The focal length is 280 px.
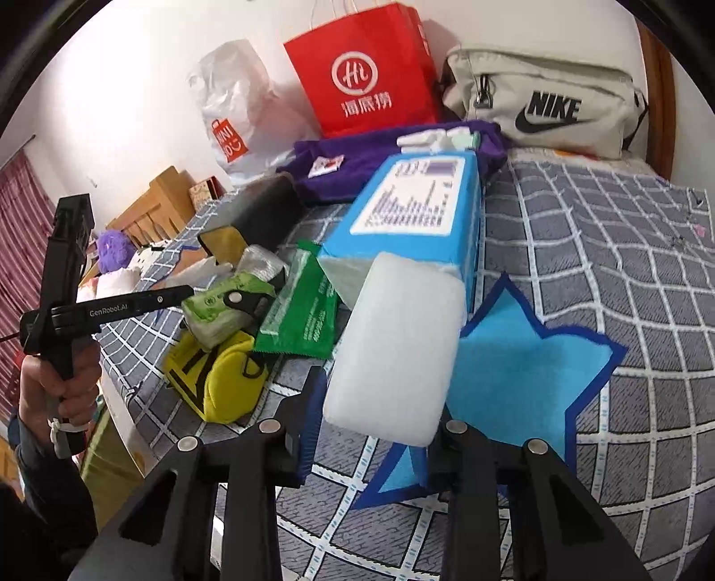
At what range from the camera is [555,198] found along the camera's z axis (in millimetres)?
208

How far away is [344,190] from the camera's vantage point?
0.305 m

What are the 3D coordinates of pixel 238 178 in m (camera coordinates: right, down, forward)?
(-0.291, -0.293, 0.551)

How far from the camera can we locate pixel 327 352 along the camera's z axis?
0.179m

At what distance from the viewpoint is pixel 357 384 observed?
7.2 cm

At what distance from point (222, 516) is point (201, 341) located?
12.9 centimetres

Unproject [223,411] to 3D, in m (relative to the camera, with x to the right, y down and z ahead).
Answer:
(-0.093, 0.071, 0.157)

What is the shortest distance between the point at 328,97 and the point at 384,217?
0.408 m

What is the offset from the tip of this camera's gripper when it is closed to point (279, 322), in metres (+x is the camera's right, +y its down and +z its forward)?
(-0.060, -0.023, 0.061)

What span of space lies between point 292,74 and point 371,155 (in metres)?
0.340

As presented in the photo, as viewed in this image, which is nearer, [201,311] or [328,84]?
[201,311]

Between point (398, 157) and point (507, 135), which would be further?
point (507, 135)

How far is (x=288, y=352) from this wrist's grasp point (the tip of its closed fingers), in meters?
0.069

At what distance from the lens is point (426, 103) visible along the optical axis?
36.0 centimetres

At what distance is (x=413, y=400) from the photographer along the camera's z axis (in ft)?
0.235

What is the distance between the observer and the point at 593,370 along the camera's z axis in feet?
0.351

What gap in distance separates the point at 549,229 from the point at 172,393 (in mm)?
366

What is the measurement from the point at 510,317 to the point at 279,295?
0.550ft

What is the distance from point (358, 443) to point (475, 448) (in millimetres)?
86

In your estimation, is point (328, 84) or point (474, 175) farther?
point (328, 84)

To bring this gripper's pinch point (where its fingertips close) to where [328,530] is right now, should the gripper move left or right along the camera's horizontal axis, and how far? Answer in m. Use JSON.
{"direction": "left", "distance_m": 0.018}

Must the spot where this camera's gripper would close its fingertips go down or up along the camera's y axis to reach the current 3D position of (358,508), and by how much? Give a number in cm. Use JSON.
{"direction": "down", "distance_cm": 6.5}

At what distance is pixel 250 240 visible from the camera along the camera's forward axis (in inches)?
10.38

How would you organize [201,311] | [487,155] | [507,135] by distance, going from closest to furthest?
1. [201,311]
2. [487,155]
3. [507,135]

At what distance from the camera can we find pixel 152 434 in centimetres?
17.1

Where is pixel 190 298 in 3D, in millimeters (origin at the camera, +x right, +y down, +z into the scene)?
(-146, -5, 201)

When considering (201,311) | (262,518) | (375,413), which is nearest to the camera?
(262,518)
